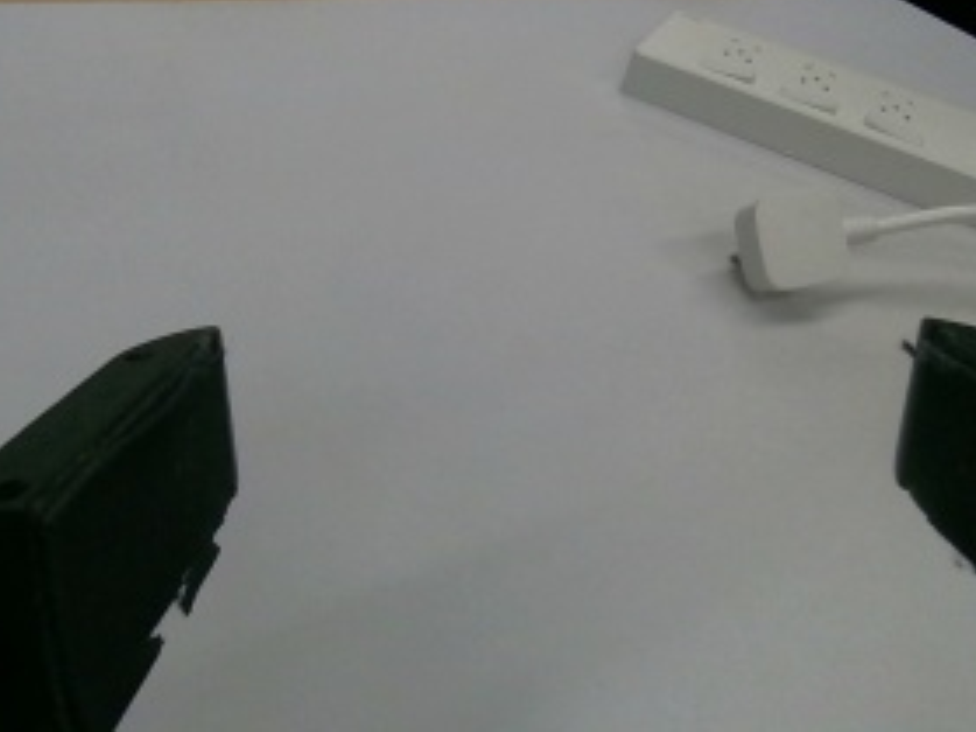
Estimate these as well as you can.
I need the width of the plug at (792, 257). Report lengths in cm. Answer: 4.0
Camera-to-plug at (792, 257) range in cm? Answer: 28.0
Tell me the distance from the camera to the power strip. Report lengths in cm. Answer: 37.1
